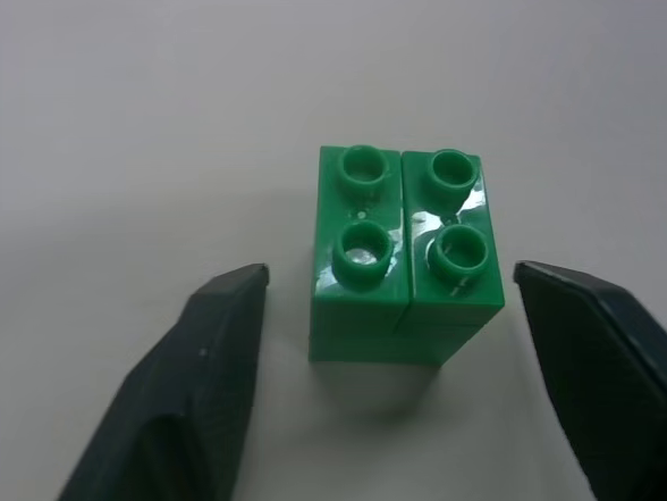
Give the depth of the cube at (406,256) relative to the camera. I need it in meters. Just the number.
0.081
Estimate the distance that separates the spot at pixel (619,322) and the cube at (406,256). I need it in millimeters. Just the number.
35
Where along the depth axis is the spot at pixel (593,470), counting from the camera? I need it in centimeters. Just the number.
7.0
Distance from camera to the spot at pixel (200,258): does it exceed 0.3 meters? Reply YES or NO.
NO
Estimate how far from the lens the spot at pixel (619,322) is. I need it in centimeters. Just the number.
6.5
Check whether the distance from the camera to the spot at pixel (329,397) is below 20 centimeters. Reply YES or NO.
YES
